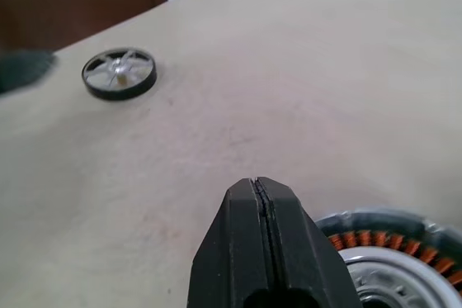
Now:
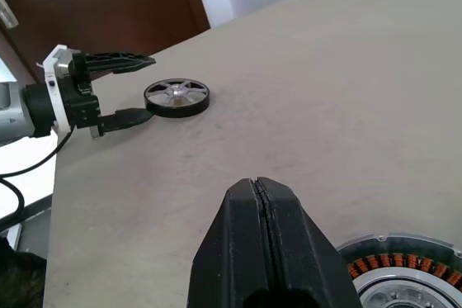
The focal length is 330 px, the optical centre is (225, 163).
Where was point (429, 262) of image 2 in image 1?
[399, 238]
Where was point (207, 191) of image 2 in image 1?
[154, 173]
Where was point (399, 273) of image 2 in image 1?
[366, 254]
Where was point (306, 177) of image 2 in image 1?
[263, 152]
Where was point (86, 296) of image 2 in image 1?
[9, 302]
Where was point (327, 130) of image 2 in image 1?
[286, 101]
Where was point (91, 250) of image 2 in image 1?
[19, 248]
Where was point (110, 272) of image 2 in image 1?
[40, 272]
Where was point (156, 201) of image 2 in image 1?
[97, 187]
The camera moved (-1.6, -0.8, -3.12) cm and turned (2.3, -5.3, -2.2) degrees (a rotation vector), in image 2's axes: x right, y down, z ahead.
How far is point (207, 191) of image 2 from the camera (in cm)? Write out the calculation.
Same point in image 1: (154, 173)
Lens distortion: small
Corrected for the turn = (154, 173) rotated by (-2.3, 5.3, 2.2) degrees = (185, 184)
Parallax in x = 185 - 207 = -22 px
Pixels from centre = 185 - 225 = -40 px
Depth = (focal length · move right - pixels from centre · move ahead) / parallax = (330 · (-1.6) - (-40) · (-3.12)) / (-22) = (-528 - 124.8) / (-22) = -652.8 / (-22) = 29.7 cm
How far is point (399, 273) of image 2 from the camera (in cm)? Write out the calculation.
Same point in image 1: (366, 254)
Lens distortion: small
Corrected for the turn = (366, 254) rotated by (-2.3, 5.3, 2.2) degrees = (402, 279)
Parallax in y = 279 - 273 = 6 px, too small to triangulate
Estimated depth ≈ 15.9 cm
